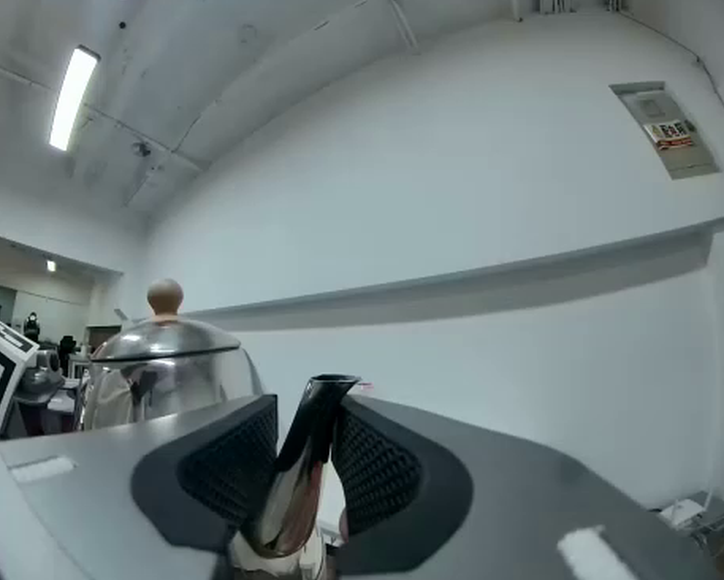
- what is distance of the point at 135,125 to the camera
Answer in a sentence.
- The point at 135,125 lies at roughly 124.5 centimetres from the camera.
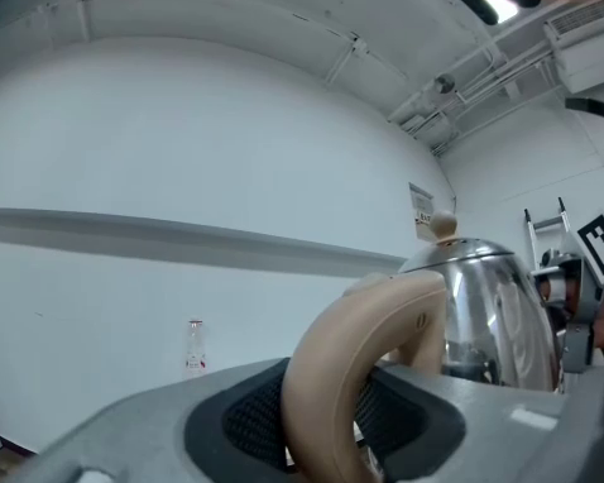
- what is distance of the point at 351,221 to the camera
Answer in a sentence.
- The point at 351,221 lies at roughly 109.4 centimetres from the camera.
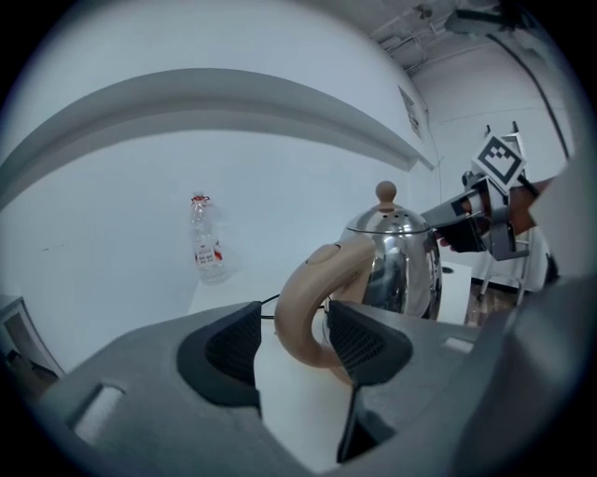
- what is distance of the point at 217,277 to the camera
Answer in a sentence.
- The point at 217,277 lies at roughly 42.4 centimetres from the camera.
